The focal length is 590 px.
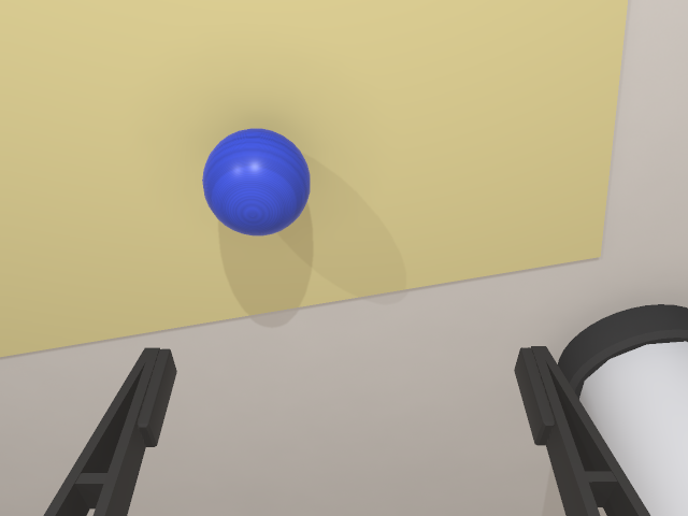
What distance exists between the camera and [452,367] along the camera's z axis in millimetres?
353

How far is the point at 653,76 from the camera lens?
0.775 ft

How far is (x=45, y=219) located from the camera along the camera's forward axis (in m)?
0.272

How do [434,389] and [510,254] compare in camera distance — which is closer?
[510,254]

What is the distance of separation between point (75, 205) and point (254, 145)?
103 mm

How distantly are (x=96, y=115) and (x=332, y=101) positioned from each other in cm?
9.6

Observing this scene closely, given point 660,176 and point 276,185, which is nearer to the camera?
point 276,185

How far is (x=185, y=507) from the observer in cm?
45.7

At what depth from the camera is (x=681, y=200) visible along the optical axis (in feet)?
0.909

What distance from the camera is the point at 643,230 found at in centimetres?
28.8

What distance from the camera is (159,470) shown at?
0.420 meters

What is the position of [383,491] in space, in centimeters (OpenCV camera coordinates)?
(3.0, 17.9, 45.0)

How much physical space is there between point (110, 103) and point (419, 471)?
32.9 centimetres

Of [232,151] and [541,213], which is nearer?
[232,151]

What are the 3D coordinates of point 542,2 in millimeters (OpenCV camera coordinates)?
(72, -93, 215)

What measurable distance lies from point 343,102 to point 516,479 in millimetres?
335

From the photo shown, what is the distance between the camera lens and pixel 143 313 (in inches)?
12.35

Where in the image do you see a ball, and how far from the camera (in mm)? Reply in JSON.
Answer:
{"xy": [256, 182], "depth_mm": 215}
